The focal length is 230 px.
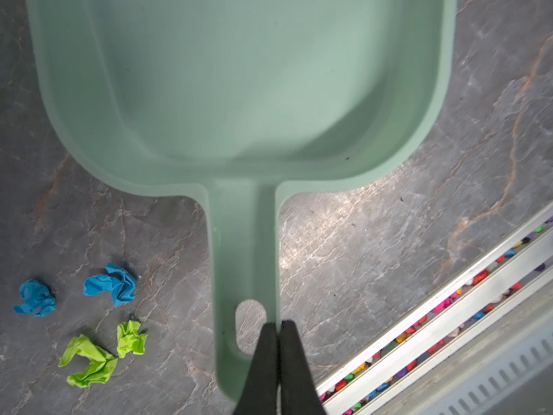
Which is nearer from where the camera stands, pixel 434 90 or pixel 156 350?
pixel 434 90

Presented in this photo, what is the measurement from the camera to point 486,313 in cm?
21.2

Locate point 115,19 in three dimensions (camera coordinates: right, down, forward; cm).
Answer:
(-7.2, -7.8, 10.2)

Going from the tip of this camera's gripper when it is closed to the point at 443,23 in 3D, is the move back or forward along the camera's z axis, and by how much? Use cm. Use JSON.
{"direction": "back", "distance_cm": 1.9}

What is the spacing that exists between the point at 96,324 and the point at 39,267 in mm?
58

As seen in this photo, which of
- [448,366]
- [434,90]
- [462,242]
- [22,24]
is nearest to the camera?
[434,90]

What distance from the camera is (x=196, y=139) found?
0.373 feet

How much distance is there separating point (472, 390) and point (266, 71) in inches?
12.17

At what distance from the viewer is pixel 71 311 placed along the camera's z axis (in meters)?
0.18

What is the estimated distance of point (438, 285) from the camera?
19.5cm

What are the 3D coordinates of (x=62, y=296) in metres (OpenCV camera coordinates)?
(-0.165, 0.064, 0.179)

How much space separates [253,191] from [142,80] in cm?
7.5

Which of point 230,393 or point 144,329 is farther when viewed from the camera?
point 144,329

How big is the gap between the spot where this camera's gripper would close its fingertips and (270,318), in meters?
0.008

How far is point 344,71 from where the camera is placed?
106 millimetres

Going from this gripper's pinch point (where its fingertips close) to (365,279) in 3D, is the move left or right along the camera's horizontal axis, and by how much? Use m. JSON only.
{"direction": "right", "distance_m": 0.073}

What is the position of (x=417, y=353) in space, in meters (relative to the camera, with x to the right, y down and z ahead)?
(0.127, 0.123, 0.213)

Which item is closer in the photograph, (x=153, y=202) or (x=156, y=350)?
(x=153, y=202)

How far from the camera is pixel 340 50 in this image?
0.10 m

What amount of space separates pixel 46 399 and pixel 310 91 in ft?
1.01

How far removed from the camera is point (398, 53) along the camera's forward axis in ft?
0.33

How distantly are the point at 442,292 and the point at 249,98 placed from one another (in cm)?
20.9

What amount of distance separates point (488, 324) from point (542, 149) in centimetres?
14.2

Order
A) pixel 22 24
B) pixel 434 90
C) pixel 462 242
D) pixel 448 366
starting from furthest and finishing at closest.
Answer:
1. pixel 448 366
2. pixel 462 242
3. pixel 22 24
4. pixel 434 90

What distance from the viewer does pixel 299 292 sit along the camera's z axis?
18.8cm

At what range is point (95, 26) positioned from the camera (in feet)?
0.33

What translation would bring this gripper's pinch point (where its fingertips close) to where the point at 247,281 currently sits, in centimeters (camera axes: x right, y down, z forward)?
(-1.0, -2.1, 0.1)
